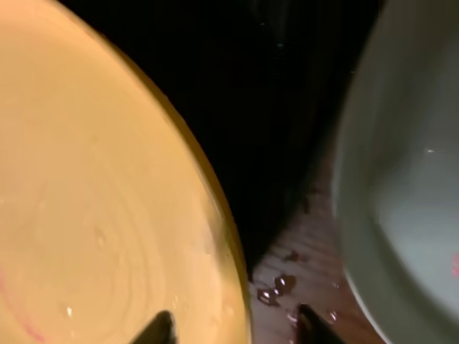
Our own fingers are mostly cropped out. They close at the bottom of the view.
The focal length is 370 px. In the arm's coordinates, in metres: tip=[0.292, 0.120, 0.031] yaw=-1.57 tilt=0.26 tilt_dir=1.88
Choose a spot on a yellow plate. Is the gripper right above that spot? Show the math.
Yellow plate: at (35, 204)
Where the gripper would land: (254, 246)
Offset right in the image ≈ -0.086 m
Offset up in the image ≈ 0.007 m
Image right, in the arm's axes = (cos(yaw), sin(yaw)) = (cos(-1.57), sin(-1.57)) = (0.001, -1.000)
Image up, in the arm's axes = (-sin(yaw), cos(yaw)) = (1.000, 0.001)
Move = offset right × image right + offset up × image up = -0.086 × (0.001, -1.000) + 0.007 × (1.000, 0.001) = (0.007, 0.086) m
Goal = tip + move = (0.292, 0.120) + (0.007, 0.086) = (0.299, 0.206) m
Length of the move = √(0.007² + 0.086²) = 0.086 m
Lined up (within 0.02 m)? 0.086 ≥ 0.02, so no
